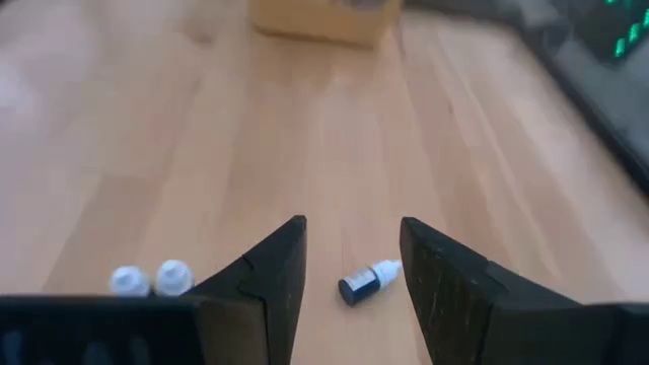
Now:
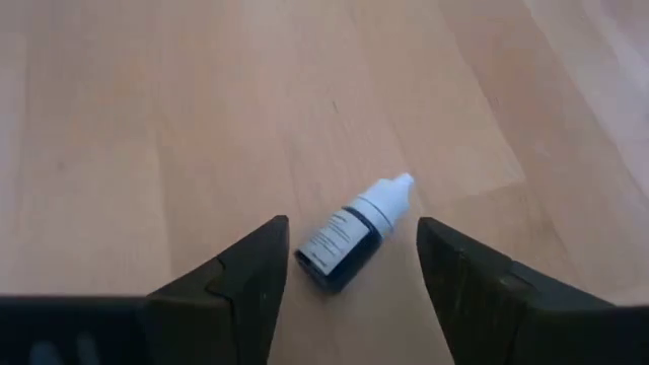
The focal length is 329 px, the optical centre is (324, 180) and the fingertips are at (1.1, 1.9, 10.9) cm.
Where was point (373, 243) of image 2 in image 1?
[377, 286]
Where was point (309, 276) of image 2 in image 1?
[341, 294]
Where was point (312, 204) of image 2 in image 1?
[350, 262]
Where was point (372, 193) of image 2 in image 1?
[381, 262]
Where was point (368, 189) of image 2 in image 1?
[380, 262]
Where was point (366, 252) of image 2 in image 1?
[373, 289]
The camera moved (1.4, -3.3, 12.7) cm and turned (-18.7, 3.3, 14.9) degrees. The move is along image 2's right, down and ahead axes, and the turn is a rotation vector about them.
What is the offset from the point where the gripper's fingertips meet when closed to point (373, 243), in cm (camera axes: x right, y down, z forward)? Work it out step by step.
In image 1: (377, 286)
Lens distortion: small
Without the rotation = (377, 286) rotated by (18.7, -3.3, -14.9) degrees = (367, 162)
Parallax in y = 162 − 243 = -81 px
Pixels from centre = 162 − 180 = -18 px
Depth = (focal length × move down − pixels from centre × move ahead) / parallax = (329 × (-3.3) − (-18) × 12.7) / (-81) = (-1085.7 − (-228.6)) / (-81) = -857.1 / (-81) = 10.6 cm
Right of the camera = (x − centre x) × depth / focal length = (373 − 324) × 10.6 / 329 = 1.6 cm
Down from the camera = (y − centre y) × depth / focal length = (243 − 180) × 10.6 / 329 = 2.0 cm
Offset = (right, down, depth) − fingertips = (1.6, 2.0, 10.6) − (1.1, 1.9, 10.9) = (0.5, 0.1, -0.3) cm
Is that point where the fingertips would close? yes
